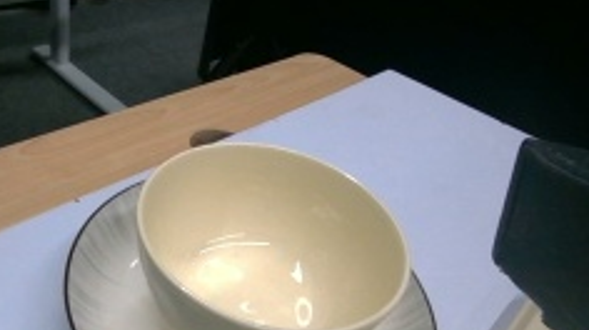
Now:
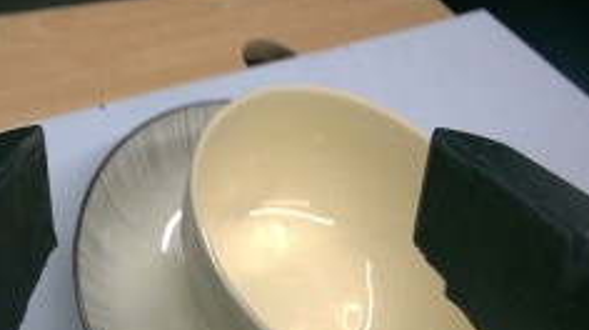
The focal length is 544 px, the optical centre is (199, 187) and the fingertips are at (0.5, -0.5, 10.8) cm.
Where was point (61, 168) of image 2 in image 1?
[49, 252]
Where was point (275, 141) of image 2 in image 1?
[207, 188]
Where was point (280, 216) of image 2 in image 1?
[228, 248]
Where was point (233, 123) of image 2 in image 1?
[168, 177]
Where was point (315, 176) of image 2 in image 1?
[246, 209]
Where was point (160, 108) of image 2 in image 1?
[121, 188]
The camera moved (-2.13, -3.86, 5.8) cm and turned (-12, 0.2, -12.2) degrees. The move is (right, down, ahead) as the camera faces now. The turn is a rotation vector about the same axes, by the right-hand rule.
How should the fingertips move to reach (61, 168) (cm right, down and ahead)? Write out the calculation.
Same point in image 1: (49, 252)
Lens distortion: small
With the camera's turn undone = (49, 252) rotated by (12, -0.2, 12.2) degrees = (48, 105)
Disparity in y = 105 - 168 = -63 px
Pixels from centre = 105 - 187 = -82 px
Depth = (focal length × move down - pixels from centre × move ahead) / disparity = (544 × (-3.86) - (-82) × 5.8) / (-63) = (-2099.84 - (-475.6)) / (-63) = -1624.24 / (-63) = 25.8 cm
Right of the camera = (x - centre x) × depth / focal length = (61 - 199) × 25.8 / 544 = -6.5 cm
Down from the camera = (y - centre y) × depth / focal length = (168 - 187) × 25.8 / 544 = -0.9 cm
From the fingertips = (right, down, depth) - fingertips = (-6.5, -0.9, 25.8) - (0.5, -0.5, 10.8) = (-7.0, -0.4, 15.0) cm
Between the fingers? no
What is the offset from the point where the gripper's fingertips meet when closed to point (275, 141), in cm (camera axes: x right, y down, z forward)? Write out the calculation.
Same point in image 1: (207, 188)
Lens distortion: small
With the camera's turn undone = (207, 188) rotated by (12, -0.2, 12.2) degrees = (217, 75)
Disparity in y = 75 - 141 = -66 px
Pixels from centre = 75 - 187 = -112 px
Depth = (focal length × move down - pixels from centre × move ahead) / disparity = (544 × (-3.86) - (-112) × 5.8) / (-66) = (-2099.84 - (-649.6)) / (-66) = -1450.24 / (-66) = 22.0 cm
Right of the camera = (x - centre x) × depth / focal length = (275 - 199) × 22.0 / 544 = 3.1 cm
Down from the camera = (y - centre y) × depth / focal length = (141 - 187) × 22.0 / 544 = -1.9 cm
From the fingertips = (right, down, depth) - fingertips = (3.1, -1.9, 22.0) - (0.5, -0.5, 10.8) = (2.6, -1.4, 11.2) cm
Between the fingers? no
